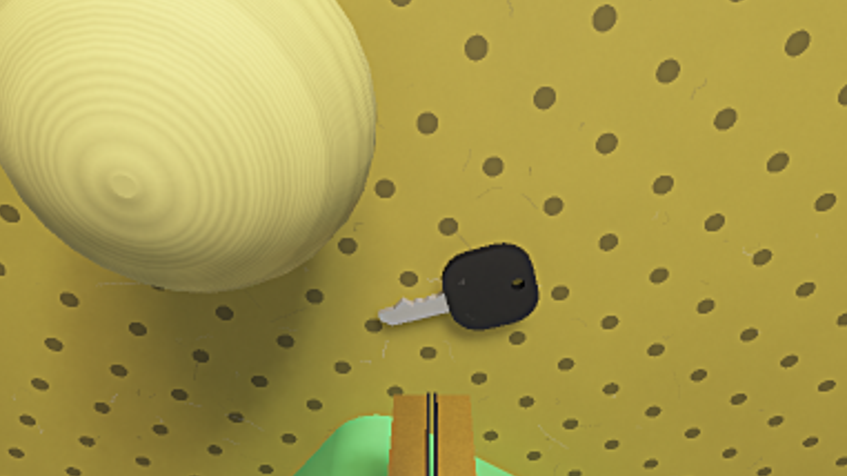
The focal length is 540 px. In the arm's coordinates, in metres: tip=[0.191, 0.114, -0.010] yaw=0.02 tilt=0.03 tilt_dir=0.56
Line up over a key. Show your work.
Key: pixel (476, 290)
Going straight down, the gripper lands at: (428, 315)
Offset right in the image ≈ 0.014 m
Offset up in the image ≈ 0.012 m
Image right, in the arm's axes = (cos(yaw), sin(yaw)) = (cos(0.02), sin(0.02)) = (1.000, 0.020)
Image up, in the arm's axes = (-sin(yaw), cos(yaw)) = (-0.020, 1.000)
Move = offset right × image right + offset up × image up = 0.014 × (1.000, 0.020) + 0.012 × (-0.020, 1.000) = (0.014, 0.012) m
Target = tip + move = (0.191, 0.114) + (0.014, 0.012) = (0.205, 0.126) m
Distance to move = √(0.014² + 0.012²) = 0.018 m
Lined up already (within 0.02 m)? 0.018 < 0.02, so yes
